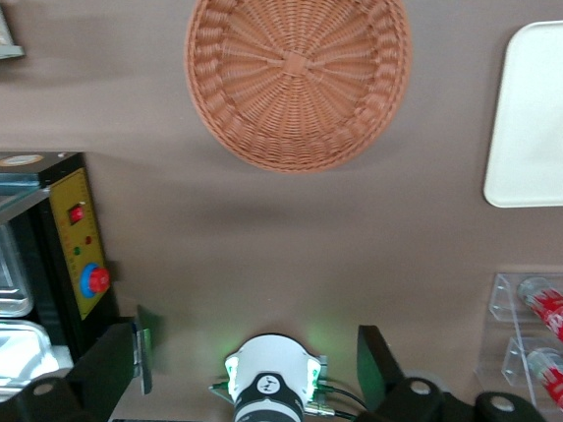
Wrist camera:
the spot at pixel [355, 374] depth estimate - 77 cm
depth reading for the spot at pixel [431, 53] - 53 cm
closer: the spot at pixel [341, 399] or the spot at pixel [56, 307] - the spot at pixel [56, 307]
the spot at pixel [296, 234] depth from viewpoint - 65 cm
